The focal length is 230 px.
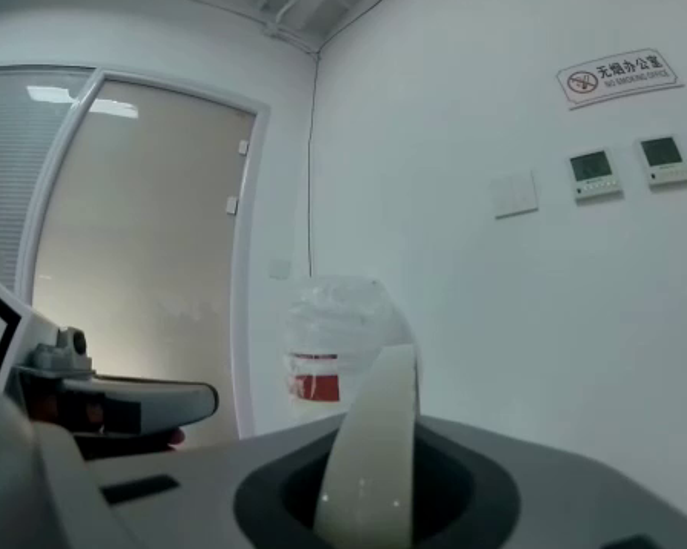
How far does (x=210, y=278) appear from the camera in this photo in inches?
38.61

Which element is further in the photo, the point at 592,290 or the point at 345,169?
the point at 345,169

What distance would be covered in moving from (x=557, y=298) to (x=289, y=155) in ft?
4.34

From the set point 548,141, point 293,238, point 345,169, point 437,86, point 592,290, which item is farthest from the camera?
point 293,238

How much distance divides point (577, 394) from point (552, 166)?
39.7 cm

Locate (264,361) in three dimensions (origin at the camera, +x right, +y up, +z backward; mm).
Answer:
(-357, -375, -973)

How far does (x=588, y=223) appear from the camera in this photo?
0.25m

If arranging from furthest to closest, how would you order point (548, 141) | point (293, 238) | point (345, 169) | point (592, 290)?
point (293, 238), point (345, 169), point (548, 141), point (592, 290)

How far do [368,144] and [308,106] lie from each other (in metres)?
0.90

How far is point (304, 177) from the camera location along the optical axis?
1.15 m

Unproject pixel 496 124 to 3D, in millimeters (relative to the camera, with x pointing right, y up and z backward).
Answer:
(312, 333, -390)

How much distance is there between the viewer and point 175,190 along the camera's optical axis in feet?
3.18

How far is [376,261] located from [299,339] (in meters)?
0.32

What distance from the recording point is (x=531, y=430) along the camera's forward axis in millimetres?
266

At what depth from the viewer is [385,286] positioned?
60.7 centimetres

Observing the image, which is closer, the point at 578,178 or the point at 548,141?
the point at 578,178

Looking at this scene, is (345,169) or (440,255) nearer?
(440,255)

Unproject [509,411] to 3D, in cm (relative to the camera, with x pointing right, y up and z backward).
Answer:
(29.4, -24.5, -30.6)

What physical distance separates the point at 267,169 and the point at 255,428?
4.067 ft

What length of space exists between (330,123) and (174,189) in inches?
30.84

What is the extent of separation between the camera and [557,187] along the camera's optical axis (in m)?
0.29

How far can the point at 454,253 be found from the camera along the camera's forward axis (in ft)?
1.49

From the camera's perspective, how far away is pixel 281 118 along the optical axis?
4.062 feet
